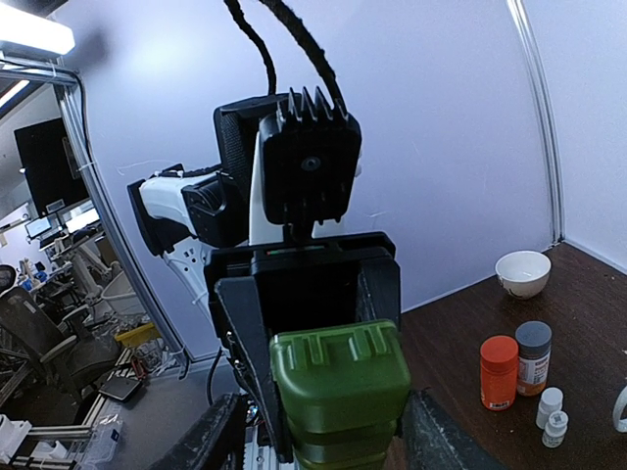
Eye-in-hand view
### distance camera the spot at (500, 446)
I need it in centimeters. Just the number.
32.9

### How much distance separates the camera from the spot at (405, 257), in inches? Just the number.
28.2

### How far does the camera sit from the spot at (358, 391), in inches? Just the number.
3.3

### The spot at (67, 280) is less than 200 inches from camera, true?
yep

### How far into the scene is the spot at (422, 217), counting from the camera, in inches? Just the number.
27.4

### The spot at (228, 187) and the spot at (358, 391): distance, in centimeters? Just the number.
20.1

